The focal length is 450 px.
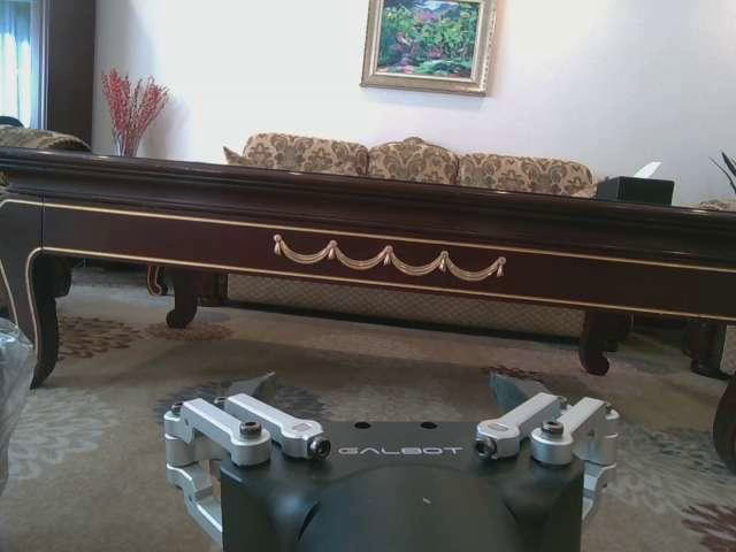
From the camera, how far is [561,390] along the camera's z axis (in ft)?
4.373

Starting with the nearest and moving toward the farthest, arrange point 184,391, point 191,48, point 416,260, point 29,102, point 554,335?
1. point 416,260
2. point 184,391
3. point 554,335
4. point 29,102
5. point 191,48

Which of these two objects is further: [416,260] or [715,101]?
[715,101]

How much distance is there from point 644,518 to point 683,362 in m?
1.486

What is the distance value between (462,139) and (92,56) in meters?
2.475

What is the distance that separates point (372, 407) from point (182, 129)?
2.621 m

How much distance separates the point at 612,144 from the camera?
2.772 m

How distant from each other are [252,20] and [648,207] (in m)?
2.852

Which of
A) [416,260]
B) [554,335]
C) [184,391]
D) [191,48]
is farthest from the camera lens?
[191,48]

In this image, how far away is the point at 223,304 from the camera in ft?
6.983

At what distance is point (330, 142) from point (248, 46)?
3.021 feet

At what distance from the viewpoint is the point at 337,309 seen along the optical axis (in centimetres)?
206.3

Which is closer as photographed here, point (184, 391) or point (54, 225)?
point (54, 225)

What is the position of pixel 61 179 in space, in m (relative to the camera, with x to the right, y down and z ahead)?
(-0.611, -0.201, 0.906)

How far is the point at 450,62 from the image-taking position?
2.810m

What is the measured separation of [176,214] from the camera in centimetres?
90.1

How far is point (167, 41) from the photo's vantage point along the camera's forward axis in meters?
2.930

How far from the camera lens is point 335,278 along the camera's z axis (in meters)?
0.893

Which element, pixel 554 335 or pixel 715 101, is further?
pixel 715 101

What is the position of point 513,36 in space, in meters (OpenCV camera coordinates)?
(0.932, -1.506, 2.770)

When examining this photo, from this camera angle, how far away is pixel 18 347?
0.462 meters

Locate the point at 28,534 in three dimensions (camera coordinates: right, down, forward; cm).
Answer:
(-41.1, 31.3, 55.0)

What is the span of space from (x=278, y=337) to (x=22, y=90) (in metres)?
2.435
